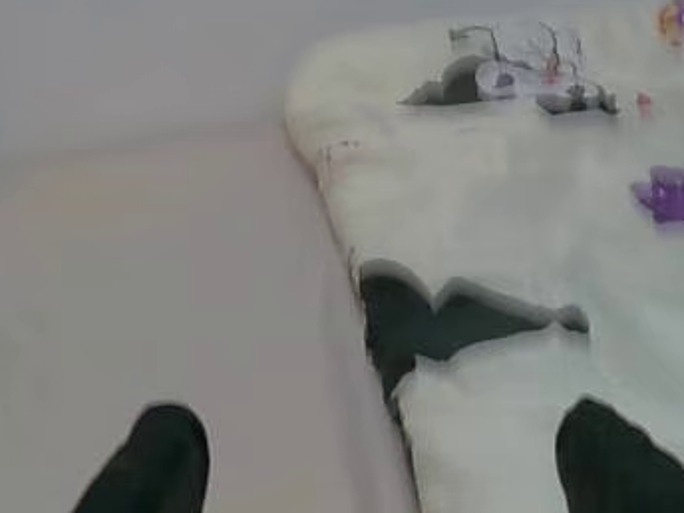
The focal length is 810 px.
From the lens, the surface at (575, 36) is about 85.8 cm away.
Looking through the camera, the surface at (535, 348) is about 42.3 cm away.
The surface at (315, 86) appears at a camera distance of 82.9 cm.
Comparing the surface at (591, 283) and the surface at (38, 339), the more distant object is the surface at (38, 339).
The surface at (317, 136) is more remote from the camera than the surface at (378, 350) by 28.9 cm.
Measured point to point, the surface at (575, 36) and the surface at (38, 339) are 60.6 cm apart.
